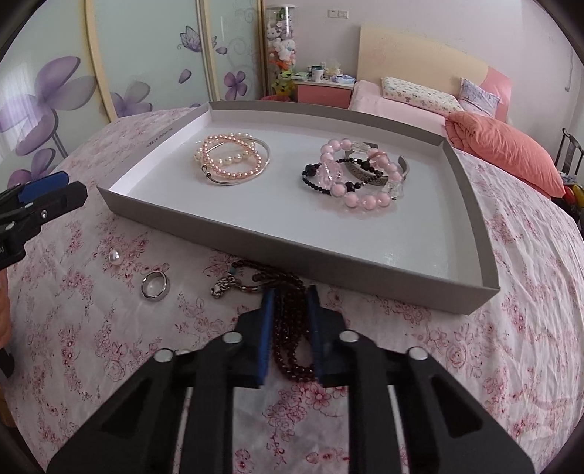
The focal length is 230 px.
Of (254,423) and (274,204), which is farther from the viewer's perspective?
(274,204)

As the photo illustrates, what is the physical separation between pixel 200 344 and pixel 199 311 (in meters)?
0.021

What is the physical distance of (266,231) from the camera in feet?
0.527

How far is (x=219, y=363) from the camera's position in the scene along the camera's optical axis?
0.207 ft

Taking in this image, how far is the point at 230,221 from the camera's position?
0.548ft

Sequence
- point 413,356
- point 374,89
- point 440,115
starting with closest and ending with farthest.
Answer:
point 413,356 → point 440,115 → point 374,89

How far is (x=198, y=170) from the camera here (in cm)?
21.3

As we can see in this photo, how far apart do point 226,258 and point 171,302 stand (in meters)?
0.048

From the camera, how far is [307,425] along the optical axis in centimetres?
8.3

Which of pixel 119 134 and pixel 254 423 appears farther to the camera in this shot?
pixel 119 134

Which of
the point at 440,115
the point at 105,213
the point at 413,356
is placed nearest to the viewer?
the point at 413,356

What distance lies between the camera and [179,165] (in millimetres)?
221

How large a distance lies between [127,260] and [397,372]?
0.188 metres

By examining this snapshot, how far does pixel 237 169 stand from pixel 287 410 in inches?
7.83

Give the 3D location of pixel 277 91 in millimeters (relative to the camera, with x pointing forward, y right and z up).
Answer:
(1758, -127, 1317)

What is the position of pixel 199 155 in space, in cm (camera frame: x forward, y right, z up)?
(21.7, -9.9, 8.6)

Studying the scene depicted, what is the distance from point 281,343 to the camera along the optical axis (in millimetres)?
111

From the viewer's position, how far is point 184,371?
63mm

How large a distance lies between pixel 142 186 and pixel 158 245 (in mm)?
97

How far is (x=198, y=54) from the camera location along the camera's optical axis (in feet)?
3.267

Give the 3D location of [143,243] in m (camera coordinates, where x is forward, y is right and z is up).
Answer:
(0.156, -0.120, -0.005)

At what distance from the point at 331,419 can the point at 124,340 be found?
13.1 cm

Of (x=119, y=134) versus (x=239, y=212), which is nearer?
(x=239, y=212)
